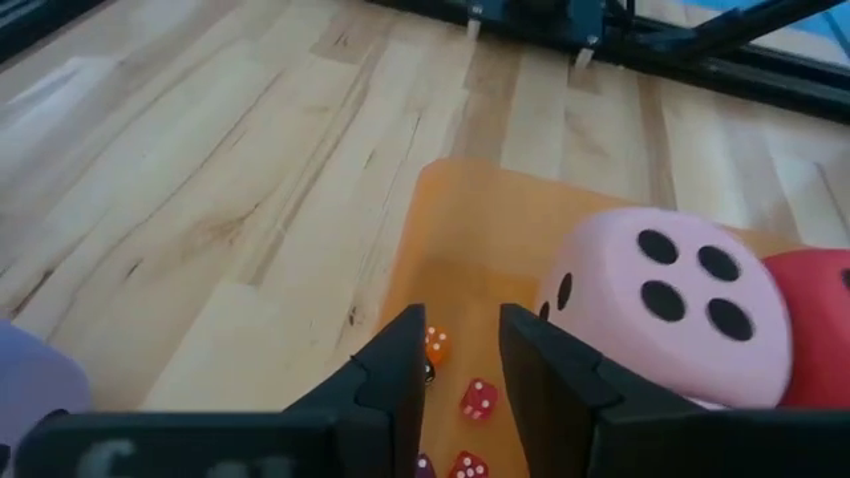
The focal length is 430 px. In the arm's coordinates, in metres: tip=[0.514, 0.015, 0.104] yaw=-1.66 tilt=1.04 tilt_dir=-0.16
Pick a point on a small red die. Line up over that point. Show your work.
Small red die: at (480, 398)
Where the gripper would land: (423, 438)
Error right in the image ≈ 0.026 m
Error up in the image ≈ 0.015 m
Image right, in the arm's axes = (cos(yaw), sin(yaw)) = (cos(-1.66), sin(-1.66)) = (-0.089, -0.996)
Image up, in the arm's axes = (-sin(yaw), cos(yaw)) = (0.996, -0.089)
Move = error right × image right + error up × image up = 0.026 × (-0.089, -0.996) + 0.015 × (0.996, -0.089) = (0.013, -0.027) m
Goal = tip + move = (0.514, 0.015) + (0.013, -0.027) = (0.527, -0.012) m
Distance to move = √(0.013² + (-0.027)²) = 0.030 m
Lined up to begin with (within 0.02 m)? 0.030 ≥ 0.02, so no
